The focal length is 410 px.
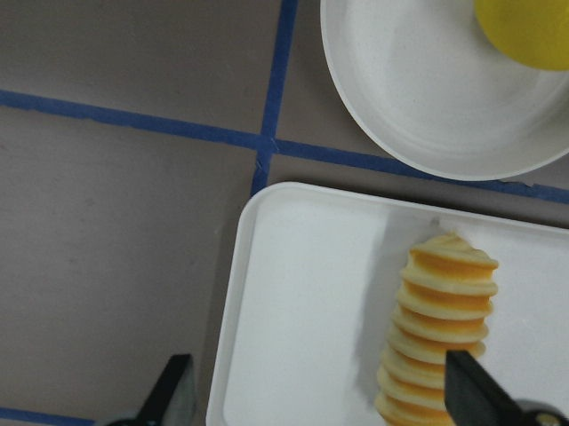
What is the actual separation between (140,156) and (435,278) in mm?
205

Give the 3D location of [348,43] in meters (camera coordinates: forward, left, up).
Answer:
(0.250, -0.038, 0.103)

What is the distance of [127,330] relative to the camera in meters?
0.303

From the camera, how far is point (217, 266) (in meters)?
0.293

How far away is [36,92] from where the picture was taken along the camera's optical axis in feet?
0.854

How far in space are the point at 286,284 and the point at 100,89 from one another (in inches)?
7.02

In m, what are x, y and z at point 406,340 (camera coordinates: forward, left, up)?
(0.272, -0.079, -0.084)

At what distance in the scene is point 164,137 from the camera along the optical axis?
270 mm

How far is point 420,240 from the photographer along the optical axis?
29.1 centimetres

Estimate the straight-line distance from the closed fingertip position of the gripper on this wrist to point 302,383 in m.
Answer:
0.172

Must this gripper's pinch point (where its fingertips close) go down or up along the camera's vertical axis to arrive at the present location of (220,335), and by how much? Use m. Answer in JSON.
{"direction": "down", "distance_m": 0.029}

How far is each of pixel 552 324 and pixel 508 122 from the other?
0.159m

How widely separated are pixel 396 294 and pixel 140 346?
0.190 m

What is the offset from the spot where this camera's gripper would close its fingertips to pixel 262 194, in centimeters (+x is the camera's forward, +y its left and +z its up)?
(11.3, 2.7, 7.0)

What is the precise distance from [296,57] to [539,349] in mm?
281

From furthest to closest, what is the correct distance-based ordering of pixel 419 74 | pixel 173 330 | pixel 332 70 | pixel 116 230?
pixel 173 330, pixel 116 230, pixel 419 74, pixel 332 70

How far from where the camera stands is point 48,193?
10.88 inches

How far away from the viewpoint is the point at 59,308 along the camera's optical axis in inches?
11.69

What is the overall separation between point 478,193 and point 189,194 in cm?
19.8

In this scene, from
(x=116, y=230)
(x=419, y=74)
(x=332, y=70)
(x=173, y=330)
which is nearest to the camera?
(x=332, y=70)

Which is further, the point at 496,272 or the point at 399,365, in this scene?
the point at 496,272

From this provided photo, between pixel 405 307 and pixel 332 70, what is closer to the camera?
pixel 332 70

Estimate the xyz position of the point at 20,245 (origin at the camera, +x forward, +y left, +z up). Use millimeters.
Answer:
(284, 183, -22)

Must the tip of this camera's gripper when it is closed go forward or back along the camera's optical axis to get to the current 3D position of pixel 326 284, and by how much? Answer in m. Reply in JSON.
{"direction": "forward", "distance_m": 0.136}

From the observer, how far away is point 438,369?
26.8 centimetres

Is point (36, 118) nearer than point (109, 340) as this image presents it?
Yes

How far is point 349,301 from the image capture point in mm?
300
